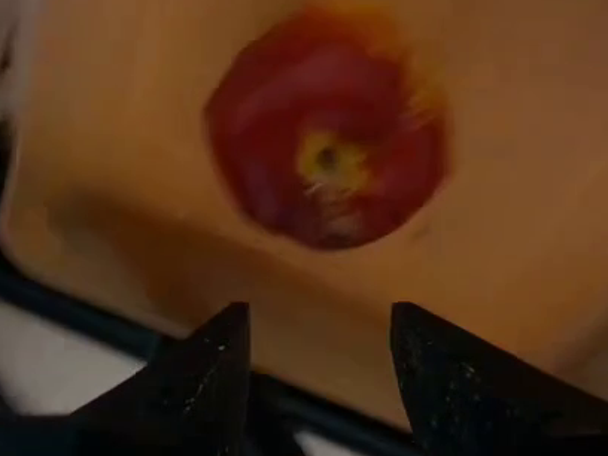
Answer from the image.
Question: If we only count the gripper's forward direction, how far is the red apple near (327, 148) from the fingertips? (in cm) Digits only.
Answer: 3.4

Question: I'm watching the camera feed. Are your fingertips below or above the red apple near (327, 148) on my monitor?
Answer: below

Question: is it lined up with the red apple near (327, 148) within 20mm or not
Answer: no

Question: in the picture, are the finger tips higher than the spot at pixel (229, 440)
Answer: yes

